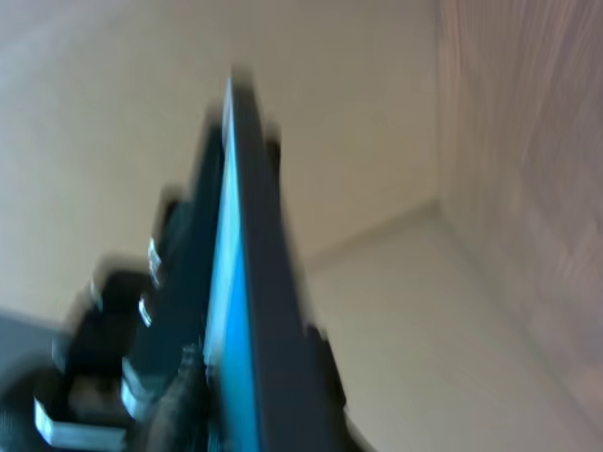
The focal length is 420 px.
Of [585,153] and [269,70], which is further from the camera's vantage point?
[269,70]

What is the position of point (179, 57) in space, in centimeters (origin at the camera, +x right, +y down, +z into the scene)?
(-11.8, -16.3, 39.6)

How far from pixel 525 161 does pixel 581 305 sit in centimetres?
20.2

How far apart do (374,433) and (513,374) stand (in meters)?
0.280

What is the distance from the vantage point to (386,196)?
0.804 meters

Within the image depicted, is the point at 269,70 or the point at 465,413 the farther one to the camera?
the point at 465,413

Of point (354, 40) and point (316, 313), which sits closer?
point (354, 40)

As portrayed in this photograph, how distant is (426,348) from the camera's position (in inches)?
34.31

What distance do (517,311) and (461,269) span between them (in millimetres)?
146

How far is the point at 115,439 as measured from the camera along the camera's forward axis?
125mm

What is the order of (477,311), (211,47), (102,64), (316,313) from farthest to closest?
1. (316,313)
2. (477,311)
3. (211,47)
4. (102,64)

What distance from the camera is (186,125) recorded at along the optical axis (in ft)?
1.537

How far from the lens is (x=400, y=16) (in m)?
0.463

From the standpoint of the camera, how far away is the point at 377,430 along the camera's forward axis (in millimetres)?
840

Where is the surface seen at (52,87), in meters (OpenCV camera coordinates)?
(-0.230, -0.129, 0.367)

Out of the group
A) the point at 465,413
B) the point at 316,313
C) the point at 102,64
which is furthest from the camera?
the point at 316,313

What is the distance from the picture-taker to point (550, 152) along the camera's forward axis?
41.7cm

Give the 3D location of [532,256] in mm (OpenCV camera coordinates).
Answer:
(306, 41, 595)

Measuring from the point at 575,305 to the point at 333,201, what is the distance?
36.8 cm

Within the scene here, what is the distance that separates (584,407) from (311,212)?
21.97 inches

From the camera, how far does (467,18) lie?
0.422 meters

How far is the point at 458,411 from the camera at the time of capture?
2.675ft

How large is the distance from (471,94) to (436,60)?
2.76 inches
